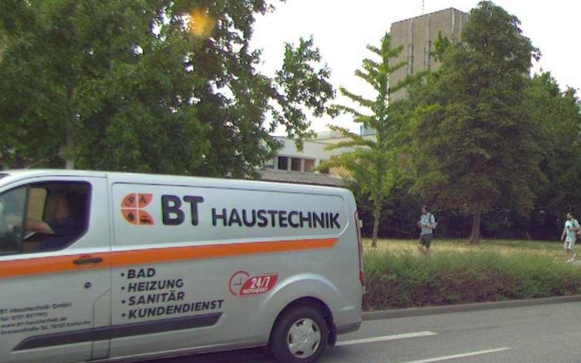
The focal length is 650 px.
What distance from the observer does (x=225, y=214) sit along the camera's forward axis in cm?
677

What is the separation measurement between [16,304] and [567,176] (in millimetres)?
36324

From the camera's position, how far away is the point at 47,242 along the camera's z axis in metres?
6.71

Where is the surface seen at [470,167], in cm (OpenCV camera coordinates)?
(805, -66, 2844)

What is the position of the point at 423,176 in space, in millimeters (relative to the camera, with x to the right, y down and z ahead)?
(6042, -230, 29246)

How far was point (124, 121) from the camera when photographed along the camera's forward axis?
14.4 m

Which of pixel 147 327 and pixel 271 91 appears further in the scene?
pixel 271 91

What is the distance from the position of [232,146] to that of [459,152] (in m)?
12.7

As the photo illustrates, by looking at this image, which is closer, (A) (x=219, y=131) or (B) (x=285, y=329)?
(B) (x=285, y=329)

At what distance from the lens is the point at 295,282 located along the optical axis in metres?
7.01

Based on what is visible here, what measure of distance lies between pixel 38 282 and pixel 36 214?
0.65 m

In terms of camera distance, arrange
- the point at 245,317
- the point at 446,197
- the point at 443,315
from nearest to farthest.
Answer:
the point at 245,317 → the point at 443,315 → the point at 446,197

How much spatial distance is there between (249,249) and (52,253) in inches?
70.1

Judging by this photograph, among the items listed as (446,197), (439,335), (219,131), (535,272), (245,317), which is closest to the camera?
(245,317)

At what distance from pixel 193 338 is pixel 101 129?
9847 mm

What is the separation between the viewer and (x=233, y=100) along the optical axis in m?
19.9

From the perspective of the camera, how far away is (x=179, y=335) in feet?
21.1

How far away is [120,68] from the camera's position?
390 inches

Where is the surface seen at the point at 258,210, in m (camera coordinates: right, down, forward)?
(-0.31, 0.29, 6.88)

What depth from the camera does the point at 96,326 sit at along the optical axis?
6.09 metres

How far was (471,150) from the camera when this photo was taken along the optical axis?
27.7 m

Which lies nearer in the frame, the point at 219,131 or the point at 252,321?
the point at 252,321

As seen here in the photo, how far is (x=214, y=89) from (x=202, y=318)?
1489 cm
